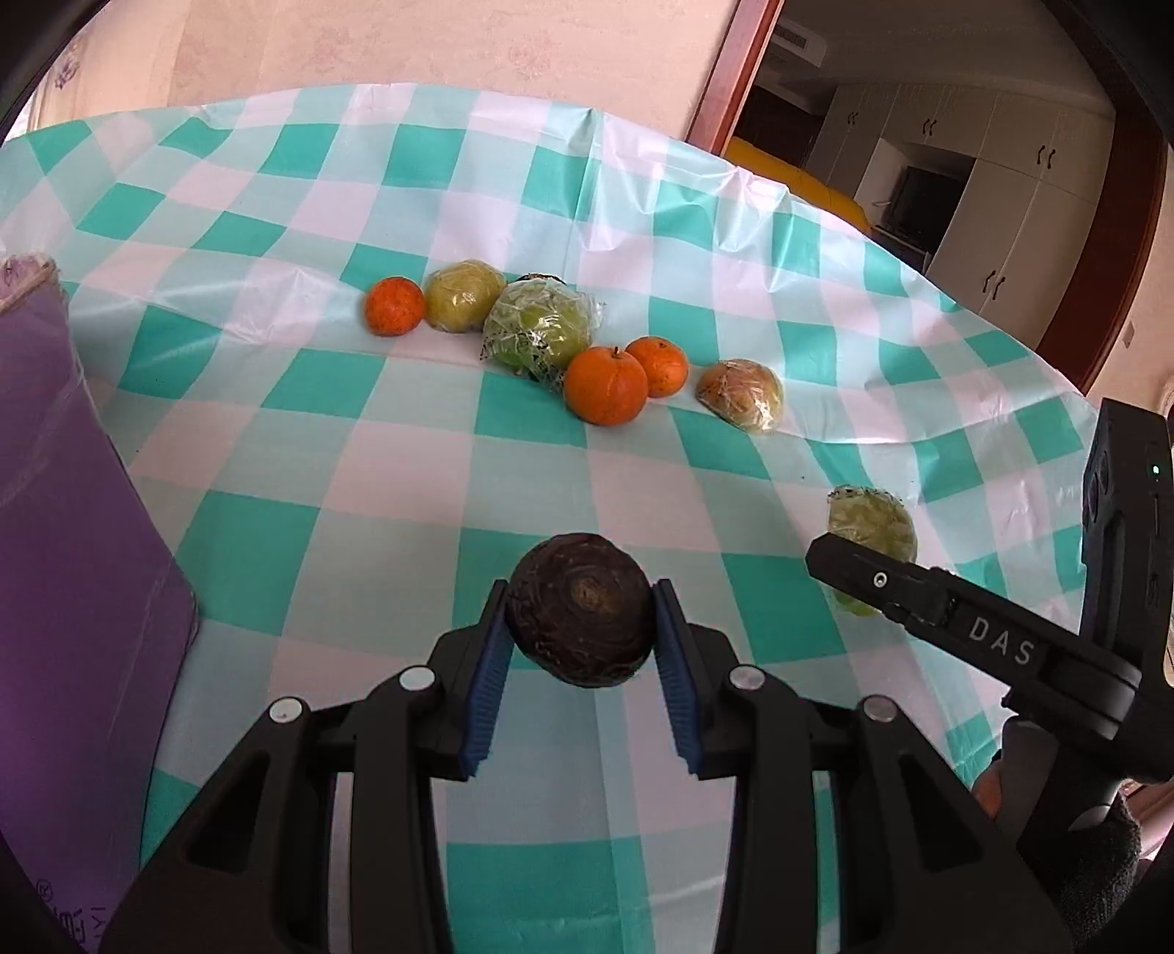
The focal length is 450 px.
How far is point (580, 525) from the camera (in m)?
0.19
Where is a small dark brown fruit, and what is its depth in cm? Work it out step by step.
Location: (580, 614)
Opposite edges: (518, 565), (648, 654)
Apparent size = sqrt((648 - 518)^2 + (654 - 565)^2) = 158 px
Physical size: about 3.9 cm
Distance = focal length * physical size / apparent size = 450 * 3.9 / 158 = 11.1 cm
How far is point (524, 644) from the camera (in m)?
0.10
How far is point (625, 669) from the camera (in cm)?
10.1
